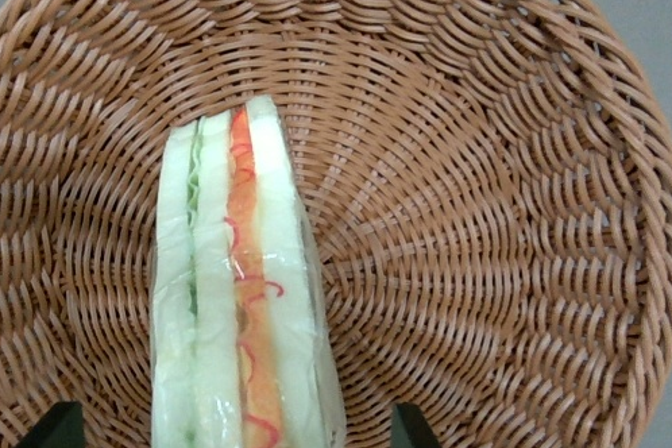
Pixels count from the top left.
What lateral offset separates the rough woven wicker basket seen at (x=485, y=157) from the gripper's fingertips in inches? right: 4.0 inches
Teleop question: on the wrist feed, do I drive up or down to aim at the rough woven wicker basket? up
How far does the TCP still need to travel forward to reach the level of the rough woven wicker basket in inches? 2.9 inches
